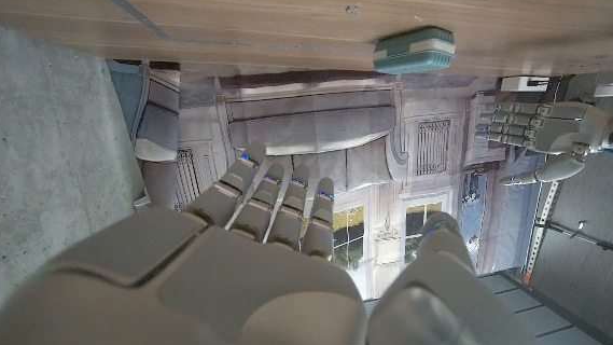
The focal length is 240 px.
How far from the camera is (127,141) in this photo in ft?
2.254

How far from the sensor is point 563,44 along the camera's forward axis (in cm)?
42.6

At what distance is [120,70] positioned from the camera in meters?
0.665

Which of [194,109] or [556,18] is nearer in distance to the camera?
[556,18]

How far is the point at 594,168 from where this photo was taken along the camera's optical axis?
1666 mm

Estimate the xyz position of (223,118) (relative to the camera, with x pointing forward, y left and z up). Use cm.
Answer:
(74.6, 24.4, 14.8)

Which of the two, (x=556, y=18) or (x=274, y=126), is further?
(x=274, y=126)

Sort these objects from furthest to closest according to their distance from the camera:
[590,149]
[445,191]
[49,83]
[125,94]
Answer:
[445,191]
[125,94]
[49,83]
[590,149]

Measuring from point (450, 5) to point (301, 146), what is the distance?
565 mm

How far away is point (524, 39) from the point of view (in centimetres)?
40.3

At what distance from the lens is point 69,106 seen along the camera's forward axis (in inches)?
20.50

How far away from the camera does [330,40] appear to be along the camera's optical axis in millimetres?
449

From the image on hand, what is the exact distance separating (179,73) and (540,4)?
2.472 ft

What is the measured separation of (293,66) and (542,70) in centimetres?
80.6

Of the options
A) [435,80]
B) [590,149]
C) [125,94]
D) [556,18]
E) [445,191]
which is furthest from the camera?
[445,191]

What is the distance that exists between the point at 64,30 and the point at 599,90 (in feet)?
3.523

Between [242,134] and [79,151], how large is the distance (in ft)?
1.204

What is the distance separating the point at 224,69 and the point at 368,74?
0.458 m

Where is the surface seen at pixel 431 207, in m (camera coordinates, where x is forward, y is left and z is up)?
(0.966, -0.528, -0.137)

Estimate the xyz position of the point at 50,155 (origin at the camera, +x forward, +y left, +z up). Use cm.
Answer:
(45.5, 44.7, 2.5)

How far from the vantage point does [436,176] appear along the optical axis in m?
0.944

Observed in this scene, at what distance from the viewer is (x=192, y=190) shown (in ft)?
2.490

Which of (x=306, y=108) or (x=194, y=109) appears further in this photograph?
(x=306, y=108)
